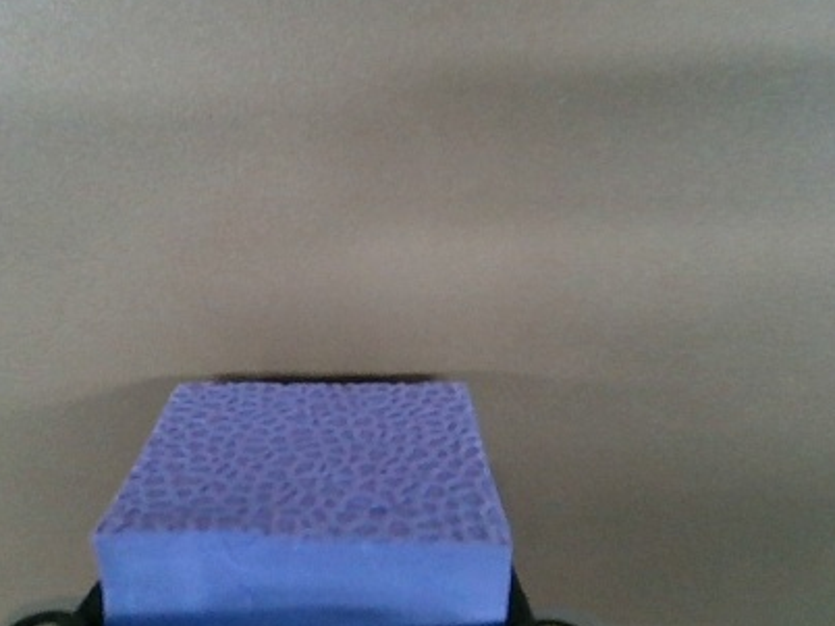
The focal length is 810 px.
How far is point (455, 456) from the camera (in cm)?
13.9
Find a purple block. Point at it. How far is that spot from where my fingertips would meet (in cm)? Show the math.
Where the fingertips would meet: at (319, 584), depth ≈ 16.4 cm
Purple block: at (306, 539), depth ≈ 11.4 cm
Ahead = object depth − fingertip depth = 11.4 − 16.4 = -5.0 cm
Right of the fingertips ≈ 0.1 cm
Down from the fingertips ≈ -2.5 cm
Straight-line distance = √(ahead² + right² + down²) = √((-5.0)² + 0.1² + (-2.5)²) = 5.6 cm
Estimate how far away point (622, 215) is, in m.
0.158
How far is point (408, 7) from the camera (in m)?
0.145
